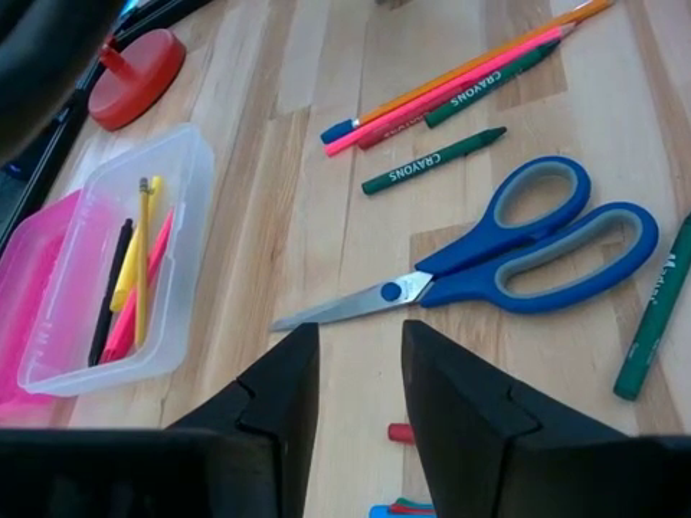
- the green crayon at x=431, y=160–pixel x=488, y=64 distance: 2.9 inches
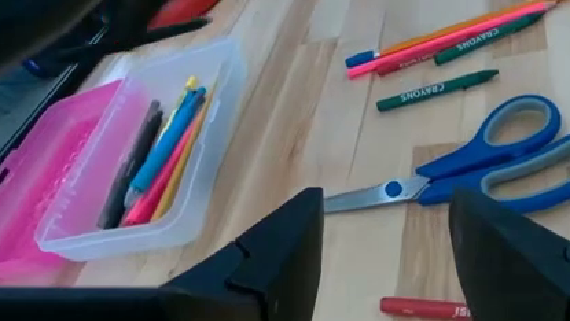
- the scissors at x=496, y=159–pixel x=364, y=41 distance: 7.5 inches
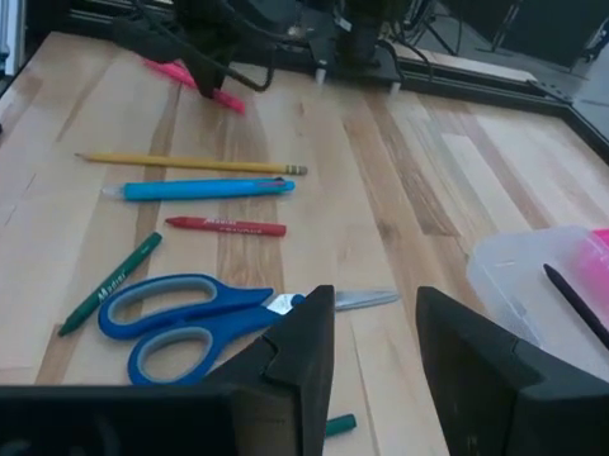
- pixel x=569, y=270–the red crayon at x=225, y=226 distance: 11.9 inches
